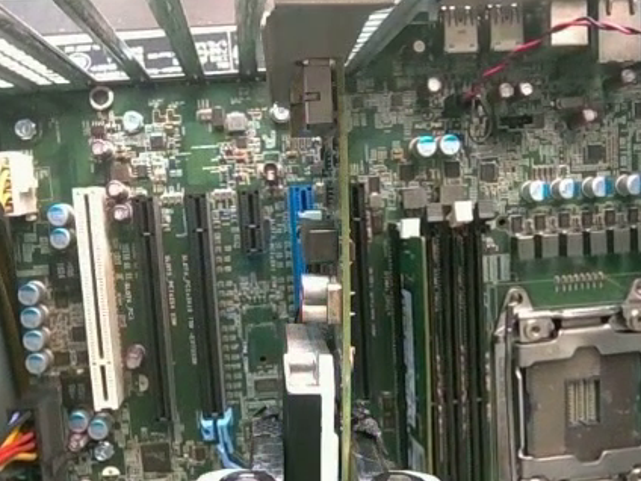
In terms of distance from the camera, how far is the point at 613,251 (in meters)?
0.251

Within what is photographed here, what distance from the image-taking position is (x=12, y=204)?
20.5 cm

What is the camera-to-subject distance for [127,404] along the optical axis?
23.7 centimetres

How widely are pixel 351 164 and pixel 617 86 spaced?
4.47 inches

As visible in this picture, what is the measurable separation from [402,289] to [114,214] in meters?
0.118

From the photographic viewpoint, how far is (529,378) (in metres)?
0.255

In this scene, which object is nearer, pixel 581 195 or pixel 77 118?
pixel 77 118

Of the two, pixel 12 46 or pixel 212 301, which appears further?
pixel 212 301

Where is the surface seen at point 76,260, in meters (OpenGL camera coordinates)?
(-0.097, -0.008, -0.230)

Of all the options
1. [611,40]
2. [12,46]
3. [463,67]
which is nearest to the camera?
[12,46]

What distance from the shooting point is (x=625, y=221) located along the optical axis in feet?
0.846

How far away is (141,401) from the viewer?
0.238 m

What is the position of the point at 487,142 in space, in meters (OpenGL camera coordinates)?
(0.068, 0.040, -0.248)

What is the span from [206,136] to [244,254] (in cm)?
4.9

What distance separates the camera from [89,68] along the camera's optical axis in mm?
203

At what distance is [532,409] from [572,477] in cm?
3.5

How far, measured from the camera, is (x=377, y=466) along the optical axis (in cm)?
12.5

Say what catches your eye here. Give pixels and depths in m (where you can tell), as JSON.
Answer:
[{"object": "mobo", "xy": [180, 185], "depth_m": 0.234}, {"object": "gpu", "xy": [322, 383]}, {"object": "CPU socket", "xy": [579, 404], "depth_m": 0.260}]
